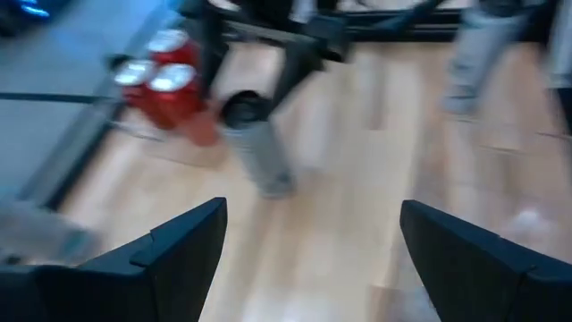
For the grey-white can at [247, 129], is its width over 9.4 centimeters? Nope.
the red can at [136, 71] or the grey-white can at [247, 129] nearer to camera The grey-white can.
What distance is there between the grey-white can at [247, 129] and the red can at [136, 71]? 10 inches.
